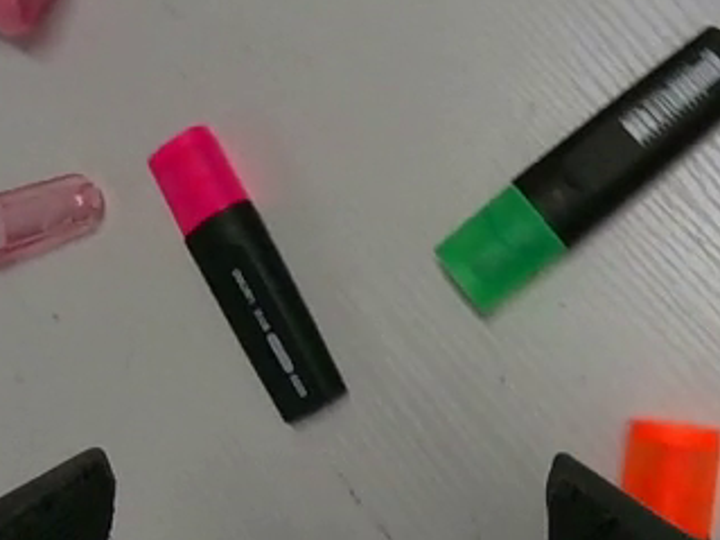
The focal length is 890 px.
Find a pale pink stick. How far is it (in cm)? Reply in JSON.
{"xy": [3, 231], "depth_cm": 32.7}
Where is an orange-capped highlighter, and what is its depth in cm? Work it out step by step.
Location: (673, 473)
Edges: (619, 473), (717, 483)
Apparent size = sqrt((717 - 619)^2 + (483 - 473)^2) = 99 px
True size ≈ 2.7 cm
Depth = focal length * true size / apparent size = 890 * 2.7 / 99 = 24.3 cm
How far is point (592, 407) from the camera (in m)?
0.271
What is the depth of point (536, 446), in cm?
27.6
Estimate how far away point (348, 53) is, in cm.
29.8
